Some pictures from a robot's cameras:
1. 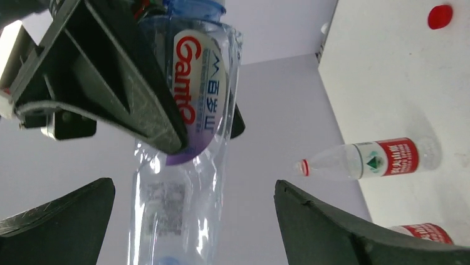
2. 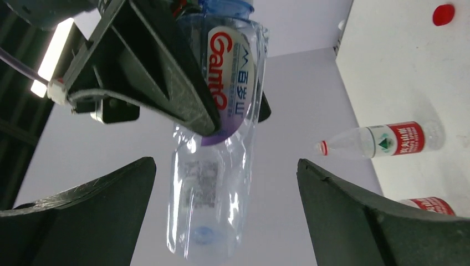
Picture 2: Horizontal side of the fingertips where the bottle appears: right
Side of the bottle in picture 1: right.
